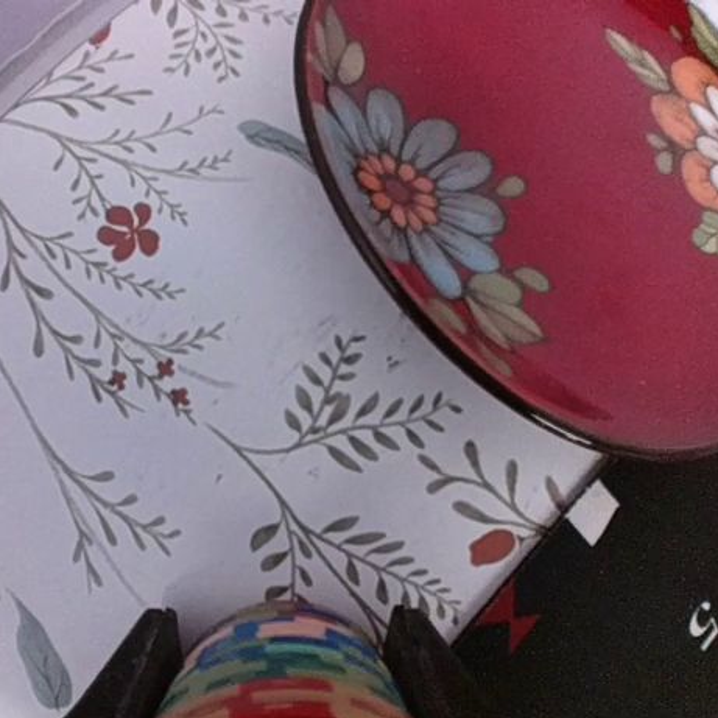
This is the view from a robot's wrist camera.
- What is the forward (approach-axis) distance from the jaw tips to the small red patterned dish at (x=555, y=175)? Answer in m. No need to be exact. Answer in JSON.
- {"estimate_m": 0.05}
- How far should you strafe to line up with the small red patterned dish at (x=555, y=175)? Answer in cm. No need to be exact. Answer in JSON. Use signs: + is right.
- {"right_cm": 6}
